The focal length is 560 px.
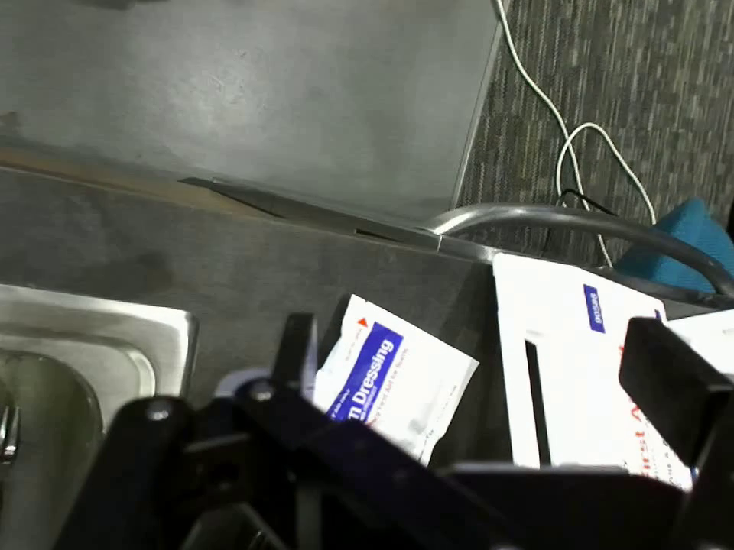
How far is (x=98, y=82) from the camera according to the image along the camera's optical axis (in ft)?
3.372

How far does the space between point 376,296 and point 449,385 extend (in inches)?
4.01

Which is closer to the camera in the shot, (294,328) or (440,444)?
(294,328)

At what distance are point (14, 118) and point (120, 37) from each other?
23.6 centimetres

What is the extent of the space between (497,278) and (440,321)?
5.4 centimetres

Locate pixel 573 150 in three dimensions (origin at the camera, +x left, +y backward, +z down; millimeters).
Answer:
(-584, -1583, -351)

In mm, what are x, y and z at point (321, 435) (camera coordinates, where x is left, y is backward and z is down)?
(8, -94, 27)

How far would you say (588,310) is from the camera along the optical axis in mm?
431

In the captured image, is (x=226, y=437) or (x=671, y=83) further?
(x=671, y=83)

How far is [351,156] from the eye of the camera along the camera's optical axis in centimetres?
129.8

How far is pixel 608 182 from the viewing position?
5.508 feet

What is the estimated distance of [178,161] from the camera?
1123 mm

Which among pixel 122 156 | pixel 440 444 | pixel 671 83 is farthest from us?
pixel 671 83

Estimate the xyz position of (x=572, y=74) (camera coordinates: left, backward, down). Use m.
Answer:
(-0.550, -1.503, -0.538)

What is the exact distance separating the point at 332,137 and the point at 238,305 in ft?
3.206

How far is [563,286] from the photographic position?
428mm

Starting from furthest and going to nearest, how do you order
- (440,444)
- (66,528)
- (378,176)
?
(378,176), (440,444), (66,528)

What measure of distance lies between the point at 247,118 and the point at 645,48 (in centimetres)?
117.5

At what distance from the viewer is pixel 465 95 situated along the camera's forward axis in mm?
1403

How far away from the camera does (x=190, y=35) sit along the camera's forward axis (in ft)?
3.522

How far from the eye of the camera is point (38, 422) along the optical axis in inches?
16.17

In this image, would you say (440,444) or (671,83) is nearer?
(440,444)

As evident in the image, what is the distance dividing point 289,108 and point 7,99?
1.683ft
